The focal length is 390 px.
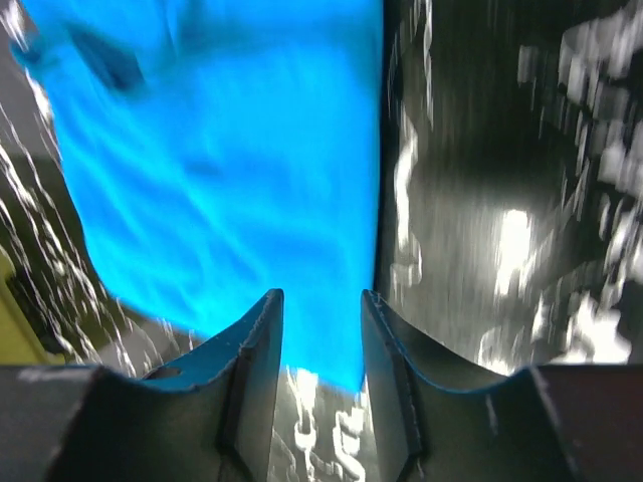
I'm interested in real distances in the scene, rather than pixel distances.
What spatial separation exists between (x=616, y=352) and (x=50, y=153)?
0.388m

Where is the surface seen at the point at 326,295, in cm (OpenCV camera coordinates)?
(0.0, 2.7, 21.3)

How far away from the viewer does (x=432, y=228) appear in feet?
0.618

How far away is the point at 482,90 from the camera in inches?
5.95

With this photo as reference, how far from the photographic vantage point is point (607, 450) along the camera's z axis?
0.097ft

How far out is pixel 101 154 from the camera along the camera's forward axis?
0.238 meters

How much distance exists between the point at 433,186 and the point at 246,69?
0.099m

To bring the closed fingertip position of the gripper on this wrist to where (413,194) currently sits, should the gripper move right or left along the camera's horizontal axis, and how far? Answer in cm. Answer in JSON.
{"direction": "right", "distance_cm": 4.3}

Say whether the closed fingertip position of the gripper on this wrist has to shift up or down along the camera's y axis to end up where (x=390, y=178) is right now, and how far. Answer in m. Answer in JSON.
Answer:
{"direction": "up", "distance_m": 0.051}

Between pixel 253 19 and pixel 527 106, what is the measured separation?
0.116 metres

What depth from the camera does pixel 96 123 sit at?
22.7 centimetres

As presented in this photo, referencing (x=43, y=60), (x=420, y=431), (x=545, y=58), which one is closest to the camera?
(x=420, y=431)

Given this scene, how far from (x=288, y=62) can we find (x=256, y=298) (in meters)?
0.129

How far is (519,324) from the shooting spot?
0.192 meters

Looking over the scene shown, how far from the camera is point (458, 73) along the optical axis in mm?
152

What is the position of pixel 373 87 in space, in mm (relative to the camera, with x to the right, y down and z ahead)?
(19, -63, 157)

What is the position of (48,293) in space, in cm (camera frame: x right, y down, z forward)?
(-31.2, 5.5, 43.8)

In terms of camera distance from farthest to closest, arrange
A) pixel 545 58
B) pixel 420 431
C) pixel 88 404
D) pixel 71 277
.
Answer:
1. pixel 71 277
2. pixel 545 58
3. pixel 420 431
4. pixel 88 404

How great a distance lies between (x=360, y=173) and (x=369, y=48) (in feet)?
0.164

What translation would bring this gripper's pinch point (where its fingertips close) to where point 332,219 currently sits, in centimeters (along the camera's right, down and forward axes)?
(0.5, -3.2, 4.1)

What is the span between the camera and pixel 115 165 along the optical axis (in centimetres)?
23.8

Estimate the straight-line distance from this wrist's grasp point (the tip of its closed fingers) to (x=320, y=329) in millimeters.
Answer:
82

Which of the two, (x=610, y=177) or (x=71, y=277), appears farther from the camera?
(x=71, y=277)

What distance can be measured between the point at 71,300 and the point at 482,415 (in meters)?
0.475

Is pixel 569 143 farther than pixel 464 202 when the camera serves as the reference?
No

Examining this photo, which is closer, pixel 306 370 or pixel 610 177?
pixel 610 177

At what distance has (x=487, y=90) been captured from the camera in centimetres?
15.0
